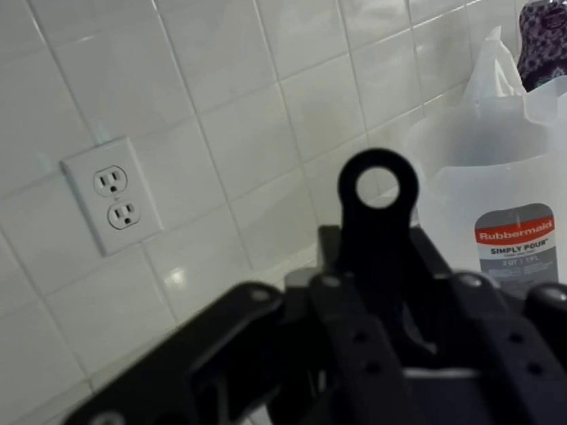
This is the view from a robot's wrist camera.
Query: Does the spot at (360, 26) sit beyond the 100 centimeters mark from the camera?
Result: no
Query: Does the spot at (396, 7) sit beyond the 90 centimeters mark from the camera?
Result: no
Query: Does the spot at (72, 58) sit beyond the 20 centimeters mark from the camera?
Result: yes
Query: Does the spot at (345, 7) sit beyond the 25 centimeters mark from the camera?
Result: yes
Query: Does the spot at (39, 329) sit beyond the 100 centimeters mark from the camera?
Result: no
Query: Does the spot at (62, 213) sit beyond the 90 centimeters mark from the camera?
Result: no
